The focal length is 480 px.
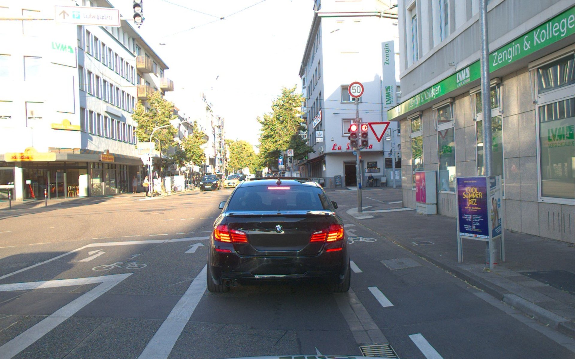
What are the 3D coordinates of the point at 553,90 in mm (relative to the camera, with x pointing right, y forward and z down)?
(4808, 8908, -1513)

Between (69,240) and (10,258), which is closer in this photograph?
(10,258)

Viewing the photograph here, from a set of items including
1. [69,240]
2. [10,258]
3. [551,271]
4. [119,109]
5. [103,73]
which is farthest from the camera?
[119,109]

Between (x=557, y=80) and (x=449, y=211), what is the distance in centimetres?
558

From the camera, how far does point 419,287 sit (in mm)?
6422

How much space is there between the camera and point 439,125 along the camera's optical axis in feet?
58.3

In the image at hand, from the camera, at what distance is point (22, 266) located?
8.51m

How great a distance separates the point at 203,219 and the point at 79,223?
4187 mm

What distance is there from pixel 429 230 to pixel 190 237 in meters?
5.94

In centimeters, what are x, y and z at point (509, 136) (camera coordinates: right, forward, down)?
(477, 1059, -84)

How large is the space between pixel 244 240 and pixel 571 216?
20.4 feet

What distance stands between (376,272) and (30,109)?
3337 cm

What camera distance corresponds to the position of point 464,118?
42.2 feet

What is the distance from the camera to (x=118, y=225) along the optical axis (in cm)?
1532

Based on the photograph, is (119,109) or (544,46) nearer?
(544,46)

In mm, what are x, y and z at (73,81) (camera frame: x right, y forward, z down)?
(-16182, 35768, -6681)

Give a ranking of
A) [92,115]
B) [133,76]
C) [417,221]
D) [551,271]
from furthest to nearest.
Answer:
[133,76], [92,115], [417,221], [551,271]

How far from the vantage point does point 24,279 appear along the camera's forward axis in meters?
7.41

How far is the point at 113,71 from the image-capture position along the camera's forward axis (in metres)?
45.1

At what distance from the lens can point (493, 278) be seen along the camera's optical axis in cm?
620

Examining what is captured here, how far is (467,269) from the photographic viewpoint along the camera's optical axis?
271 inches

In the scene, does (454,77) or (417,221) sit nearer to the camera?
(454,77)

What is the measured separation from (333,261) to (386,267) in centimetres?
261
